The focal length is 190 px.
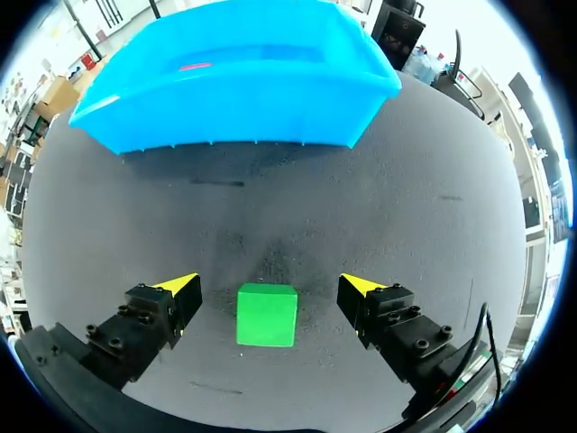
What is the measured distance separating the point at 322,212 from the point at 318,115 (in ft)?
0.197

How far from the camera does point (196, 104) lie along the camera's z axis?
3.42 inches

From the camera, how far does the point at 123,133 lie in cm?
10.1

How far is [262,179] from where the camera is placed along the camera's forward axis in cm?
12.3

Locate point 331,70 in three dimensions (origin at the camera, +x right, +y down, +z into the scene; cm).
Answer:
(2.3, -6.1, 6.5)

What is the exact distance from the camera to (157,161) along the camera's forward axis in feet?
0.415

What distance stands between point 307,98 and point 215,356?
0.167 metres

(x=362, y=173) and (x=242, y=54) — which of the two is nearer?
(x=362, y=173)

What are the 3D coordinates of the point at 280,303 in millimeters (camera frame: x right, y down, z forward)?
(1, 43, 81)

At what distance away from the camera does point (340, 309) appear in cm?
10.5

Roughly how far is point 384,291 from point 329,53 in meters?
0.212

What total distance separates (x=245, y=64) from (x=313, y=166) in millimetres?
80

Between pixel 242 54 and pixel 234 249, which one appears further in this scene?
pixel 242 54

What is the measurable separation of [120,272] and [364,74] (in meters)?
0.202

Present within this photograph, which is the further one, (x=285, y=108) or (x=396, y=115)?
(x=396, y=115)

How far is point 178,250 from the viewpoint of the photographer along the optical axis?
0.112m

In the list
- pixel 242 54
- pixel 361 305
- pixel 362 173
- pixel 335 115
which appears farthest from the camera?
pixel 242 54

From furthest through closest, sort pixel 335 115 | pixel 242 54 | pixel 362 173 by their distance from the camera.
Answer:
pixel 242 54 → pixel 362 173 → pixel 335 115

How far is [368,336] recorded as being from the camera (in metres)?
0.063

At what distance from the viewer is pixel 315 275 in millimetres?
110

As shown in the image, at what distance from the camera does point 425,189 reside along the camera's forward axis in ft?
0.407

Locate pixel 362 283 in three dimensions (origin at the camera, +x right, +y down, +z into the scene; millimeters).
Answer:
(43, 37, 86)

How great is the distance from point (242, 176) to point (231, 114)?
0.042m
